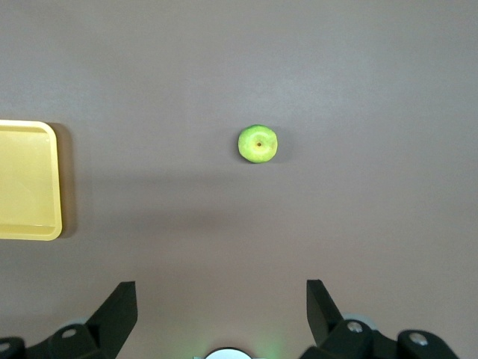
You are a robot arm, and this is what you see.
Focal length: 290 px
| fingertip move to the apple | 48 mm to the right, 91 mm up and 415 mm forward |
